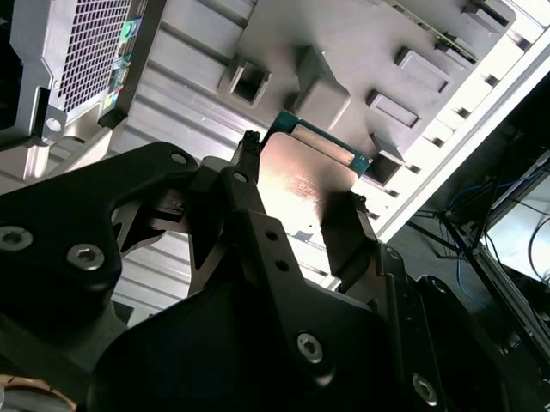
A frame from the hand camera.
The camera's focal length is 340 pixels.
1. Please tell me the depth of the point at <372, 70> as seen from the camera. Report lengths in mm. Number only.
341
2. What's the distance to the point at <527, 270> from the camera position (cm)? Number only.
145.6
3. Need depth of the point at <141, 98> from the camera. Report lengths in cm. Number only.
36.6
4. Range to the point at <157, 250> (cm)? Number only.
48.5
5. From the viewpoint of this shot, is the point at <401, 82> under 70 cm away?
yes
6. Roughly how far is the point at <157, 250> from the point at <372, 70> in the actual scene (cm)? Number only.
36.1
